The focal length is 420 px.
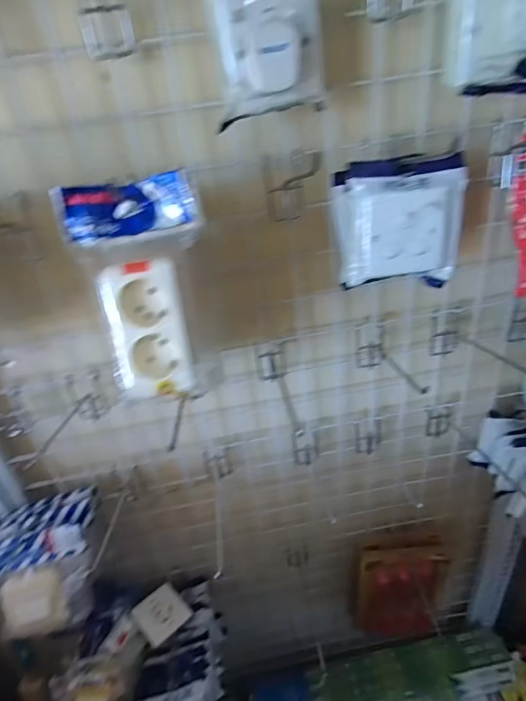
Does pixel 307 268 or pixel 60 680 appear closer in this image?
pixel 307 268

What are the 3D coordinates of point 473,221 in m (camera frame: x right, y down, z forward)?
(0.281, -0.172, 0.557)

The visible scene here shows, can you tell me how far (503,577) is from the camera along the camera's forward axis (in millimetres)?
994

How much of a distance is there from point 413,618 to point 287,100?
1.010 m

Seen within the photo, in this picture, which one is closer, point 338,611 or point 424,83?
point 424,83

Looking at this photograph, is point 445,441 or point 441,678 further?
point 441,678

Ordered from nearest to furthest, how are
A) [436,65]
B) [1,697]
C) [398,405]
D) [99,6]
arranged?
[99,6]
[436,65]
[398,405]
[1,697]

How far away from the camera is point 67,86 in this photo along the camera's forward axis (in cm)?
43.5

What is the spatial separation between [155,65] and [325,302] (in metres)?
0.353

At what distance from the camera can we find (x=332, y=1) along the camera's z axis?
43.7 cm

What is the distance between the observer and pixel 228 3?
1.136 feet

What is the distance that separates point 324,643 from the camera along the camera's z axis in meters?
1.059

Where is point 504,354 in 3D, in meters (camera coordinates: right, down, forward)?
(0.387, 0.006, 0.669)

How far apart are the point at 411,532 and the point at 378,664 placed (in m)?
0.470

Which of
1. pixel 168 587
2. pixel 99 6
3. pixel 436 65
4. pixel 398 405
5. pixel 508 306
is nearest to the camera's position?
pixel 99 6

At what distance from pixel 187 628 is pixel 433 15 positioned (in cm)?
98.0

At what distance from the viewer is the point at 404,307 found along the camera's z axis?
61.0 cm

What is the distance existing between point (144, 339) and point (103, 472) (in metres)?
0.430

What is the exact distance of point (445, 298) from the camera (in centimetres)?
60.1

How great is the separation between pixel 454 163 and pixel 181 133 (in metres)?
0.284

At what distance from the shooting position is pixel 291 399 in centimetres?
67.7

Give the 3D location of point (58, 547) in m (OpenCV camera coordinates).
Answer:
(-0.285, 0.275, 0.583)

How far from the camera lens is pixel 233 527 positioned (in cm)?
81.8
